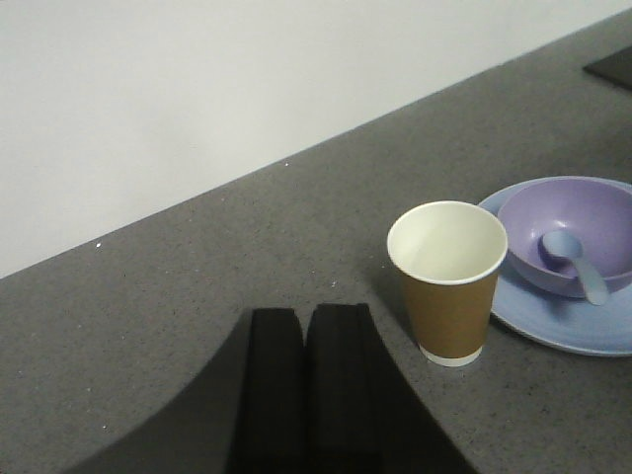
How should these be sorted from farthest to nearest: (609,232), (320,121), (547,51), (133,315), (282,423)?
(547,51), (320,121), (133,315), (609,232), (282,423)

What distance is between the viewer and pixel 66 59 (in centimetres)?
57.0

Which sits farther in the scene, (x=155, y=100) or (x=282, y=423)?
(x=155, y=100)

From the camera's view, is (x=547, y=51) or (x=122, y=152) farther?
(x=547, y=51)

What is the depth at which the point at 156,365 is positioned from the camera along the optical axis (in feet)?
1.671

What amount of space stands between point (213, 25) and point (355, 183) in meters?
0.271

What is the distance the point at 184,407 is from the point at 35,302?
642 millimetres

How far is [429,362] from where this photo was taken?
44.6 cm

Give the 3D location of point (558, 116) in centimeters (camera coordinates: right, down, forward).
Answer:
(35.1, -14.1, 68.0)

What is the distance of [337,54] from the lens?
0.696 meters

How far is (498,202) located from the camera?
1.767 feet

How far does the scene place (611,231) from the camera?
0.481 meters

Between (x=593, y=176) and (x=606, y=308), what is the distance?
202 millimetres

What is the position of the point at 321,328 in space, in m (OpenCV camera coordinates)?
(0.003, 0.023, 0.103)

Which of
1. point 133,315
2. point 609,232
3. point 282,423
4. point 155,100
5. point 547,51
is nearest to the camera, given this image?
point 282,423

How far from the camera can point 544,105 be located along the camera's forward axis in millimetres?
705

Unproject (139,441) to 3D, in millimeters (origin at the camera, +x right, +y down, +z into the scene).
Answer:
(-23, 31, 69)

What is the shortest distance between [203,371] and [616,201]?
0.506 meters

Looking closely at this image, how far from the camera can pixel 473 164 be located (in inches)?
25.19

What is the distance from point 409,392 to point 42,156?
64.4 centimetres

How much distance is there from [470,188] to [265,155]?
0.994 feet

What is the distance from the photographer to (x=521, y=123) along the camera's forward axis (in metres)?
0.683

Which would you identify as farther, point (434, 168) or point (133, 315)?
point (434, 168)
